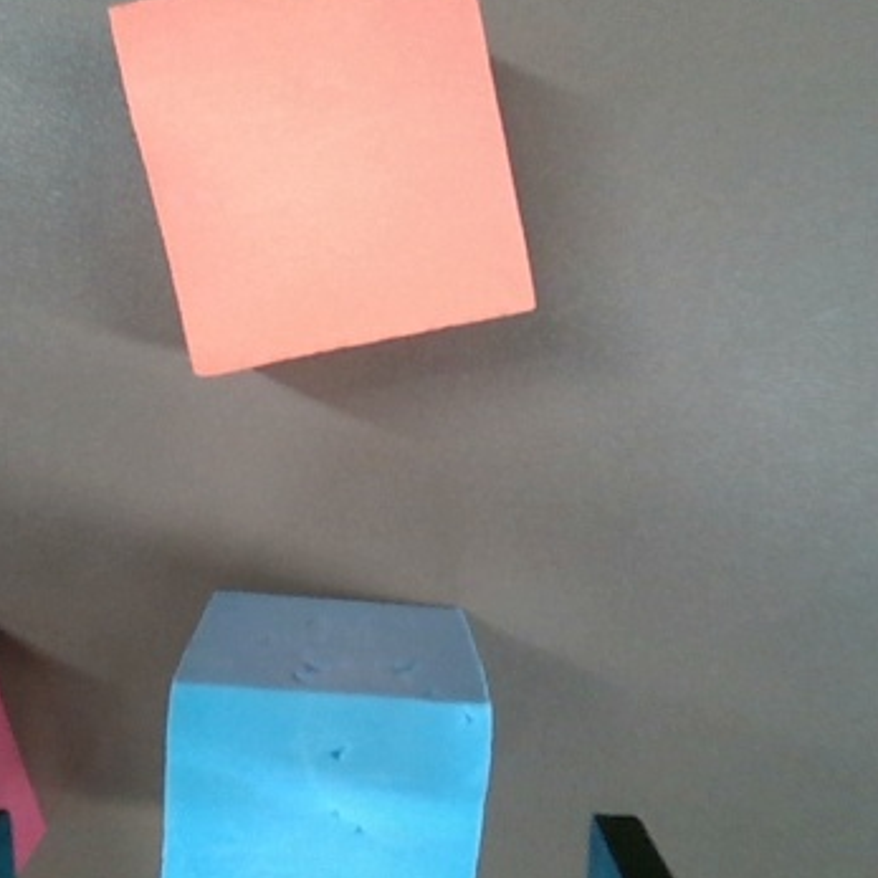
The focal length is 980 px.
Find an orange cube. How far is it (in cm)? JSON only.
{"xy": [317, 148], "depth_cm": 16.0}
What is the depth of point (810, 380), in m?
0.229
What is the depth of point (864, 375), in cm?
22.9
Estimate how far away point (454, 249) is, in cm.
16.4
